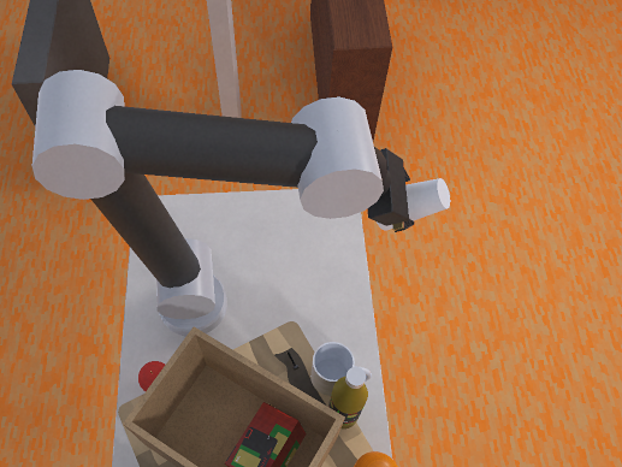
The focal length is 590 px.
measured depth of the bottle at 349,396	94 centimetres
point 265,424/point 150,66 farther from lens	point 150,66
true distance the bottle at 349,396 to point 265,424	17 centimetres
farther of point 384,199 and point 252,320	point 252,320
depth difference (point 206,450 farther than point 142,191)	23 centimetres
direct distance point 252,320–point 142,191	46 centimetres
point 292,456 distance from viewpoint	103 centimetres
